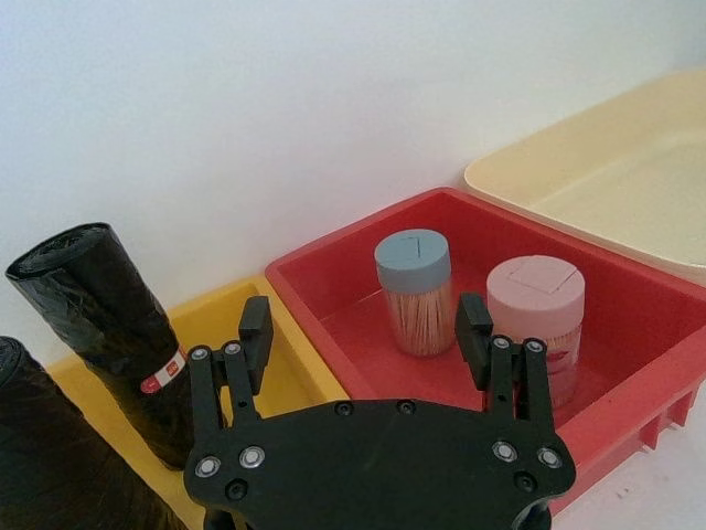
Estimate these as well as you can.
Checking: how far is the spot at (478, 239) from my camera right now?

14.1 in

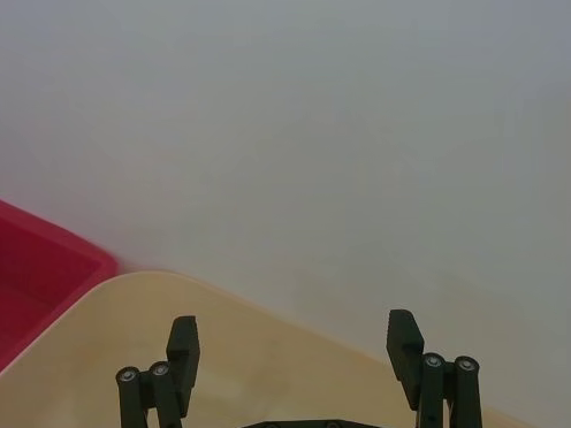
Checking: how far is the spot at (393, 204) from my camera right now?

8.6 in

